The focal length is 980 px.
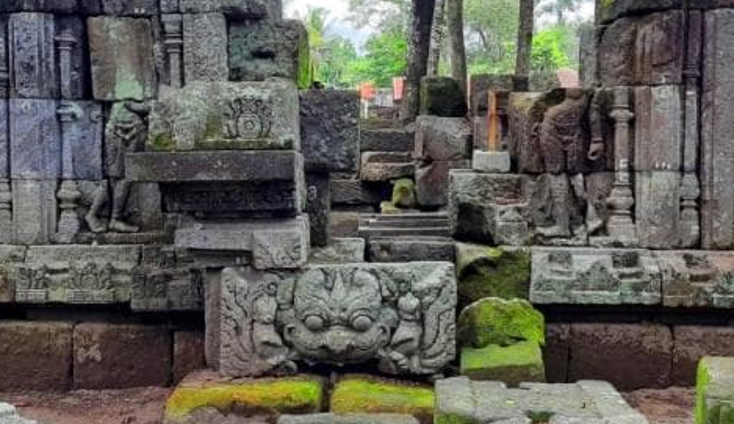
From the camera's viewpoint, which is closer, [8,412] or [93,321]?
[8,412]

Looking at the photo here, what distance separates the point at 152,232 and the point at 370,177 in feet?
24.4

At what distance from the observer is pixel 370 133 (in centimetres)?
1564

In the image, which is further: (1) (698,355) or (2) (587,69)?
(2) (587,69)

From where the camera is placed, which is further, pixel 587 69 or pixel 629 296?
pixel 587 69

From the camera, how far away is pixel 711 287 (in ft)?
19.7

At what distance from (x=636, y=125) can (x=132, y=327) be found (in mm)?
3443

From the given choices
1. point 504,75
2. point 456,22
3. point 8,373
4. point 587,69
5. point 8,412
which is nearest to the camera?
point 8,412

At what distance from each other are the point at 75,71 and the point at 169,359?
1.91 m

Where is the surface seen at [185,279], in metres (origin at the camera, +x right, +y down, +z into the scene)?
(-1.10, 0.41, 5.89)

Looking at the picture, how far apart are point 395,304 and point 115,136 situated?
2104mm

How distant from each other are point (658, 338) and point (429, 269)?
1.61m

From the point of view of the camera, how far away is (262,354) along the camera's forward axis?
534 cm

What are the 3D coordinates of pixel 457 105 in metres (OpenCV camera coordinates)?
(1.27, -1.50, 13.81)

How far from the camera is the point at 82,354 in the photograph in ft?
19.4

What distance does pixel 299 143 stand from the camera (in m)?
5.67

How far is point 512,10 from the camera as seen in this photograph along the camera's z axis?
57.5 meters

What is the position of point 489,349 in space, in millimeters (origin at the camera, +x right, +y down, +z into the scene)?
(685, 774, 5520)

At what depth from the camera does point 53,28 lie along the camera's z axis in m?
6.10

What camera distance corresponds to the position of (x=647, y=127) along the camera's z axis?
20.7 ft

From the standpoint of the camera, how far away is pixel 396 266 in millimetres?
5437

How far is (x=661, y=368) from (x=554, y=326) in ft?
2.24

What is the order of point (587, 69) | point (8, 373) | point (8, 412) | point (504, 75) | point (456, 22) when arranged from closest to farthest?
1. point (8, 412)
2. point (8, 373)
3. point (587, 69)
4. point (504, 75)
5. point (456, 22)
